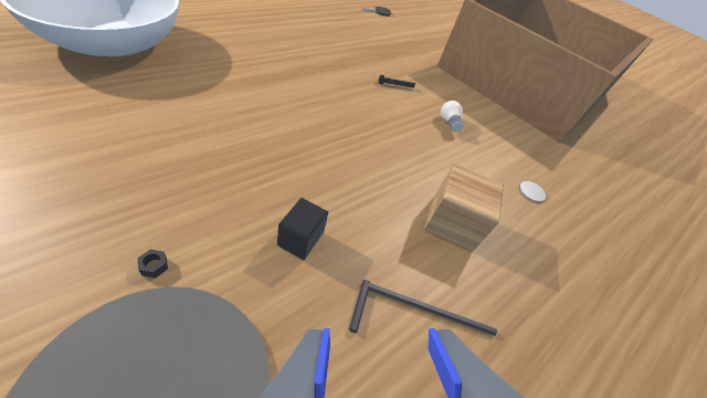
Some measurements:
camera-to-bowl seen at [97, 18] minus camera-to-nut seen at [149, 258]?
Answer:
approx. 13.8 centimetres
Tell me how far into the scene the coin seen at [533, 191] sits, measured from the camera.
Answer:
approx. 29.4 centimetres
Which is further into the scene, the bulb seen at [453, 115] or the cube seen at [465, 208]?
Answer:
the bulb
Would you say pixel [16, 381] is behind the bolt seen at [396, 82], depth-wise, from the camera's view?
Answer:
nope
Straight-line distance, the bowl seen at [97, 18] to the nut seen at [149, 258]?
Answer:
approx. 28.2 centimetres
What's the range from the camera to the hex key seen at [410, 302]?
Answer:
approx. 19.9 centimetres
Estimate the true distance between the bolt seen at [396, 82] and the block seen at [302, 228].
Answer:
approx. 23.4 centimetres
